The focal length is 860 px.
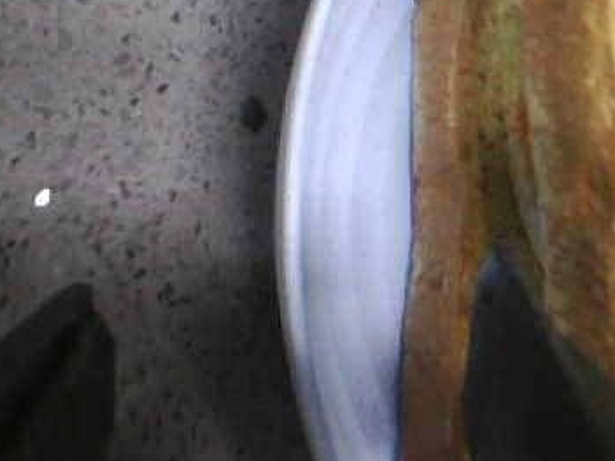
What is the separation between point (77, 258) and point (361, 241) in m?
0.06

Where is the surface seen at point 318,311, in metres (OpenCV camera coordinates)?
(0.002, 0.015, 0.162)

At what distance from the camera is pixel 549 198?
5.95 inches

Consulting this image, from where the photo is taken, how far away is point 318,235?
164 mm

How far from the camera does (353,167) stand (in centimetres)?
18.1

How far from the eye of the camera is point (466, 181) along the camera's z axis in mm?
176

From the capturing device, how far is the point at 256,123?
0.18 m

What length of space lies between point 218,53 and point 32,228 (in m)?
0.05

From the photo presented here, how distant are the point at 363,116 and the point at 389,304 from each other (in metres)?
0.04

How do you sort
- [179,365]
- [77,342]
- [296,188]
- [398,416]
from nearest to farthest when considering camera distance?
[77,342] → [296,188] → [179,365] → [398,416]

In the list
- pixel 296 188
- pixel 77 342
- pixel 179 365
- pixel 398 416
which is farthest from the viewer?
pixel 398 416

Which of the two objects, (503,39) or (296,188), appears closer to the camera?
(296,188)

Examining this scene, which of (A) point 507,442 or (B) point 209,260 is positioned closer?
(A) point 507,442

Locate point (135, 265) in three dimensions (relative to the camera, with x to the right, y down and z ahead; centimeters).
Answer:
(-3.2, 0.6, 16.2)

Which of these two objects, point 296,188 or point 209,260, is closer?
point 296,188

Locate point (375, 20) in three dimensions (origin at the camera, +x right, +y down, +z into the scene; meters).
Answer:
(0.015, -0.046, 0.185)

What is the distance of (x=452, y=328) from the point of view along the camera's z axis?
0.18 m

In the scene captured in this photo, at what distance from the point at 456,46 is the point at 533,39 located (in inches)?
1.05

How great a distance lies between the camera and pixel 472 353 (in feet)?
0.40

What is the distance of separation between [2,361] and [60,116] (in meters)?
0.07

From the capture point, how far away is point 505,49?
18.1 centimetres

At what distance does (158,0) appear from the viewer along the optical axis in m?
0.17
